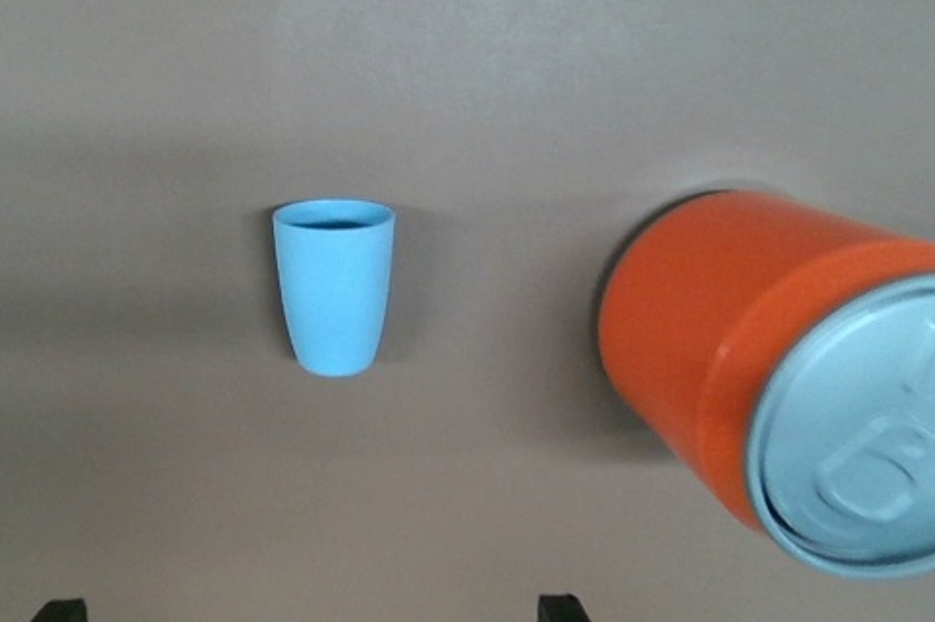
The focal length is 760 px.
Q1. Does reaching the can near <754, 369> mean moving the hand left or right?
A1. I'm going with right.

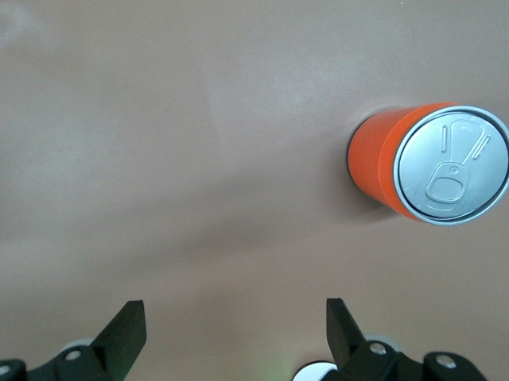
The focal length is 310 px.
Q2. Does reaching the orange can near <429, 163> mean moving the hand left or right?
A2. I'm going with right.

